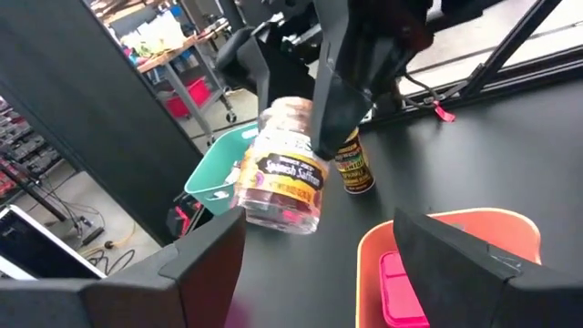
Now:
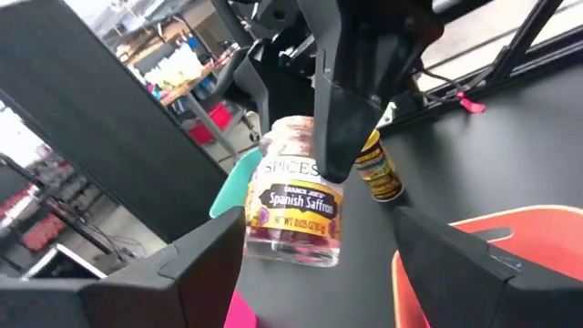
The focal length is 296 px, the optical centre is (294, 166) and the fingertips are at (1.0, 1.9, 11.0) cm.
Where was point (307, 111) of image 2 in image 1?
[304, 94]
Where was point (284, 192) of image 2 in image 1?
[280, 161]
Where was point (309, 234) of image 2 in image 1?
[297, 200]
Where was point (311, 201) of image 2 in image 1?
[302, 172]
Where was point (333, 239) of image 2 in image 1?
[316, 208]
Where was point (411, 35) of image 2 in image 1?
[405, 41]
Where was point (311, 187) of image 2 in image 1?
[303, 160]
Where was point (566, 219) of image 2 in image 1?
[510, 221]
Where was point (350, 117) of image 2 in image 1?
[345, 105]
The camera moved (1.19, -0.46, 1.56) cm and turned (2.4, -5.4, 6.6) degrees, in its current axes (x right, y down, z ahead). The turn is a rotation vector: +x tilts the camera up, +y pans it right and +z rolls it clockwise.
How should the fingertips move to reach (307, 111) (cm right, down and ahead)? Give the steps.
Match in image 1: (304, 94)
Lens distortion: small
Without the rotation = (304, 94) rotated by (-2.4, 5.4, -6.6) degrees = (324, 104)
Disparity in x = 324 - 307 = 17 px
Pixels from centre = 324 - 294 = 30 px
Depth = (focal length * move right - pixels from centre * move ahead) / disparity = (296 * 1.19 - 30 * 1.56) / 17 = (352.24 - 46.8) / 17 = 305.44 / 17 = 18.0 cm
Right of the camera = (x - centre x) * depth / focal length = (307 - 294) * 18.0 / 296 = 0.8 cm
Down from the camera = (y - centre y) * depth / focal length = (111 - 166) * 18.0 / 296 = -3.3 cm
Offset = (right, down, depth) - fingertips = (0.8, -3.3, 18.0) - (1.0, 1.9, 11.0) = (-0.2, -5.2, 7.0) cm
Between the fingers? no
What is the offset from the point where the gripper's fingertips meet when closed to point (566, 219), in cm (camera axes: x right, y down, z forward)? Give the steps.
Match in image 1: (510, 221)
Lens distortion: small
Without the rotation = (510, 221) rotated by (-2.4, 5.4, -6.6) degrees = (564, 210)
Disparity in y = 210 - 219 = -9 px, too small to triangulate
Depth by eye ~ 21.3 cm
Right of the camera ~ 19.8 cm
Down from the camera ~ 3.8 cm
Offset = (right, down, depth) - fingertips = (19.8, 3.8, 21.3) - (1.0, 1.9, 11.0) = (18.8, 1.9, 10.3) cm
Between the fingers? no
